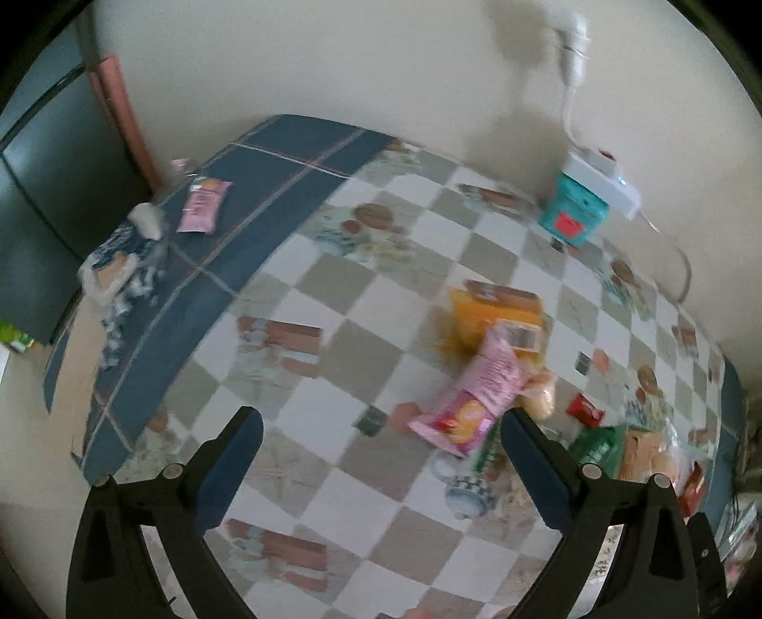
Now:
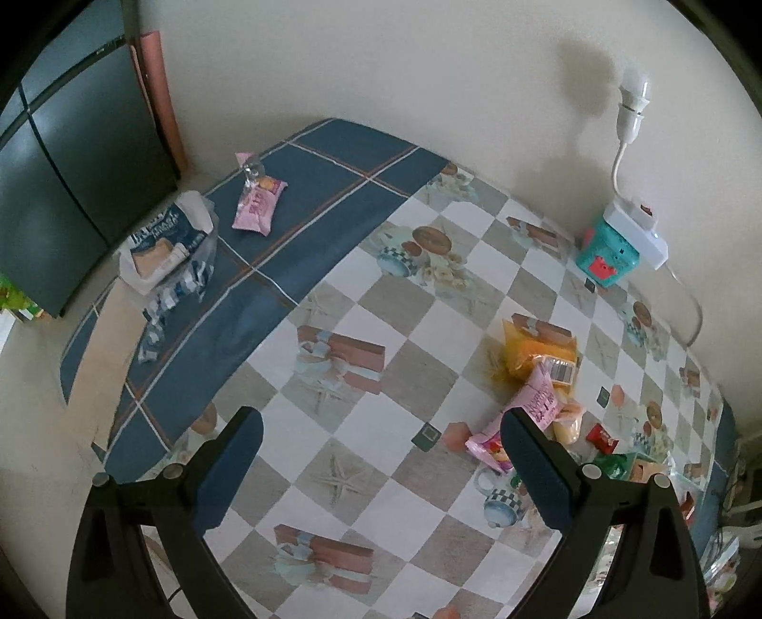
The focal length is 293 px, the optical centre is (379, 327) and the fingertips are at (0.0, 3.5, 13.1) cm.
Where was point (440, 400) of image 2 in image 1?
[384, 379]
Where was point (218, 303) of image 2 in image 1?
[168, 305]
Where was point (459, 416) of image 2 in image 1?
[407, 396]
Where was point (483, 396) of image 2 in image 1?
[433, 372]
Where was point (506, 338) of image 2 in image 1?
[454, 306]
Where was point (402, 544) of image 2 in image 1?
[356, 538]
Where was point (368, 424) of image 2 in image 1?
[307, 410]
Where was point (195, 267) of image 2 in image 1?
[141, 273]
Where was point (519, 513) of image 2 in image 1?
[490, 501]
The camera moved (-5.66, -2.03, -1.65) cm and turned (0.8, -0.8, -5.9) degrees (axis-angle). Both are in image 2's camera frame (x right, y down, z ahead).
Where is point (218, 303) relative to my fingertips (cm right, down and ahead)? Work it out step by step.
Match in image 1: (168, 305)
Lens distortion: too large to triangulate
Depth by eye ≈ 30.0 cm
Right of the camera ≈ -18.5 cm
Down from the camera ≈ -2.7 cm
From the fingertips = (right, down, depth) − fingertips = (-18.5, -2.7, 30.0) − (0.0, 3.5, 13.1) = (-18.5, -6.2, 16.9) cm
Is that point where the fingertips would close? no
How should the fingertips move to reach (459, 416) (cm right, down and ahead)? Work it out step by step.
Match in image 1: (407, 396)
Lens distortion: too large to triangulate
Depth by eye ≈ 27.2 cm
Right of the camera ≈ 7.9 cm
Down from the camera ≈ 8.8 cm
From the fingertips = (right, down, depth) − fingertips = (7.9, 8.8, 27.2) − (0.0, 3.5, 13.1) = (7.9, 5.3, 14.1) cm
Is that point where the fingertips would close? no
